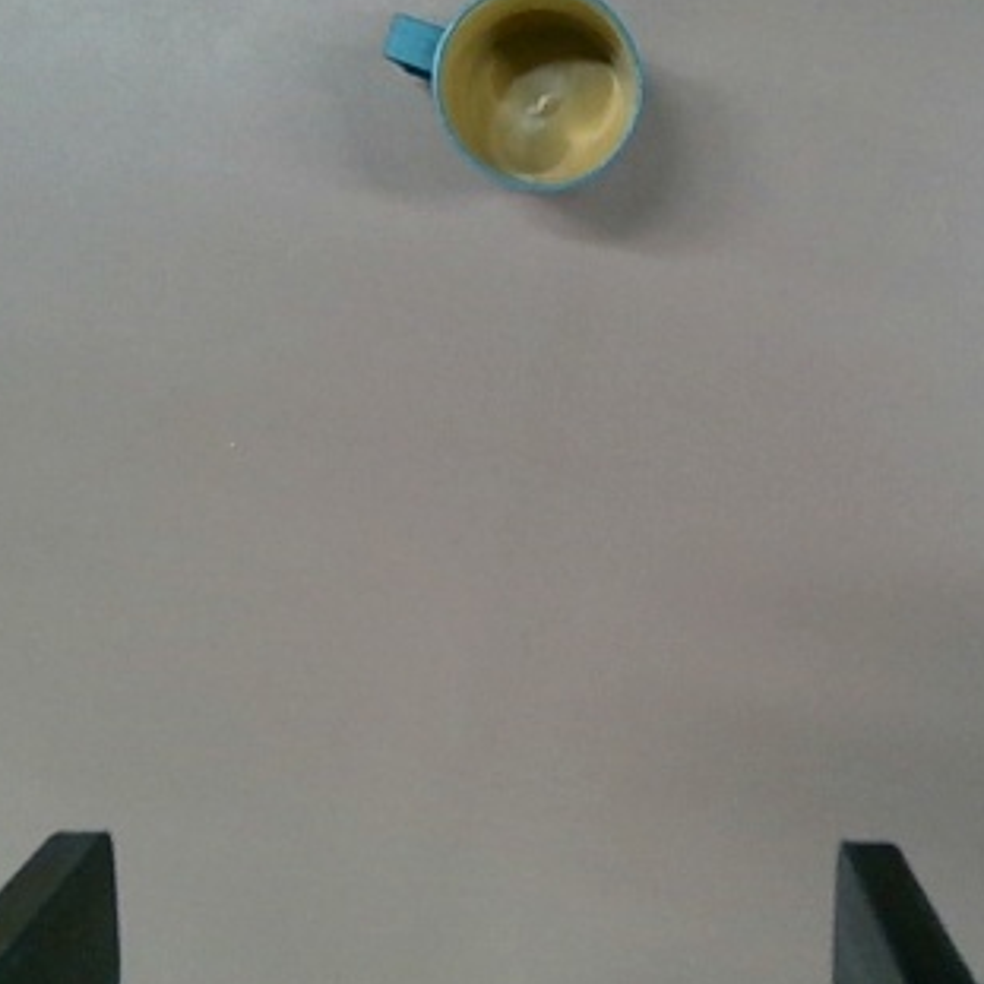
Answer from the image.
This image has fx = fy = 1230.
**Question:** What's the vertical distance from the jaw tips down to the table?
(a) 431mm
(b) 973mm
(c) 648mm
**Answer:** (a) 431mm

